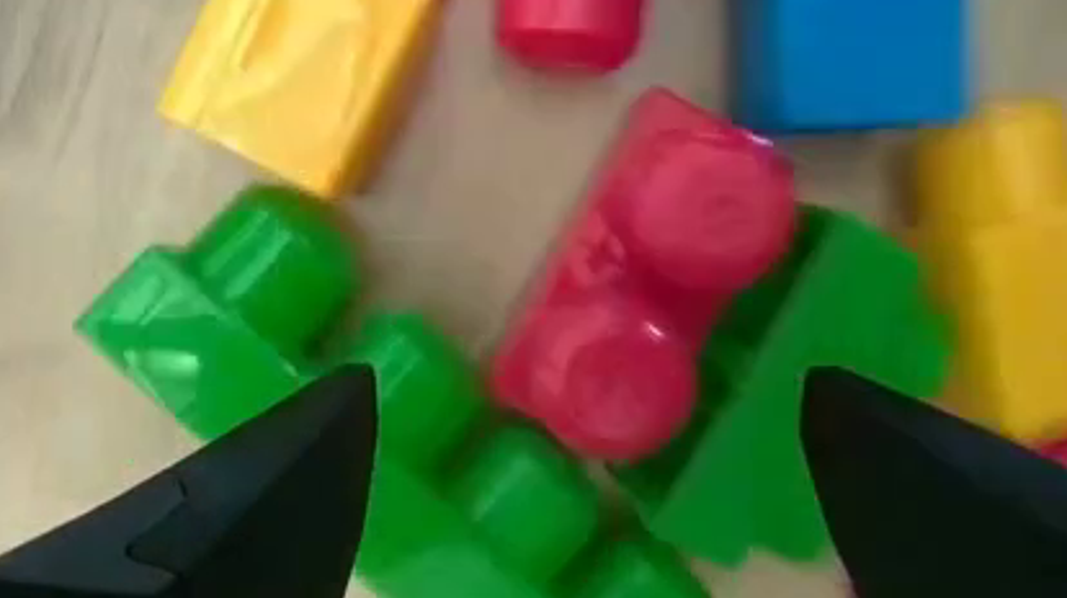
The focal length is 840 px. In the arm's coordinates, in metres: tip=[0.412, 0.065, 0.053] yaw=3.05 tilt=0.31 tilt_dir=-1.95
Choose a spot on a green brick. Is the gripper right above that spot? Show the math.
Green brick: pixel (452, 454)
Spot straight below the gripper: (564, 386)
Offset right in the picture ≈ -0.017 m
Offset up in the picture ≈ -0.015 m
Picture right, in the arm's axes = (cos(yaw), sin(yaw)) = (cos(3.05), sin(3.05)) = (-0.996, 0.091)
Picture up, in the arm's axes = (-sin(yaw), cos(yaw)) = (-0.091, -0.996)
Move = offset right * picture right + offset up * picture up = -0.017 * (-0.996, 0.091) + (-0.015) * (-0.091, -0.996) = (0.018, 0.013) m
Target = tip + move = (0.412, 0.065) + (0.018, 0.013) = (0.430, 0.078) m
Length of the move = sqrt(0.018^2 + 0.013^2) = 0.022 m
Lined up (within 0.02 m)? 0.022 >= 0.02, so no
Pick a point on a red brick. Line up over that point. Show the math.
Red brick: pixel (635, 302)
Spot straight below the gripper: (564, 386)
Offset right in the picture ≈ 0.012 m
Offset up in the picture ≈ 0.013 m
Picture right, in the arm's axes = (cos(yaw), sin(yaw)) = (cos(3.05), sin(3.05)) = (-0.996, 0.091)
Picture up, in the arm's axes = (-sin(yaw), cos(yaw)) = (-0.091, -0.996)
Move = offset right * picture right + offset up * picture up = 0.012 * (-0.996, 0.091) + 0.013 * (-0.091, -0.996) = (-0.013, -0.012) m
Target = tip + move = (0.412, 0.065) + (-0.013, -0.012) = (0.399, 0.053) m
Length of the move = sqrt((-0.013)^2 + (-0.012)^2) = 0.018 m
Lined up to begin with (within 0.02 m)? 0.018 < 0.02, so yes
